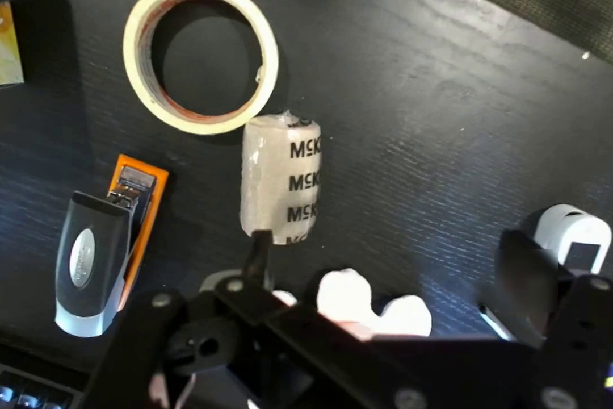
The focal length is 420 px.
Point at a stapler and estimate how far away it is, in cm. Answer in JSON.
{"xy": [109, 223], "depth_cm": 22.8}
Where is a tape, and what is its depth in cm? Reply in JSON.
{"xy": [197, 124], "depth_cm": 27.0}
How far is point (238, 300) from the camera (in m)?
0.11
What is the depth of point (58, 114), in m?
0.29
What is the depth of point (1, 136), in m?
0.29
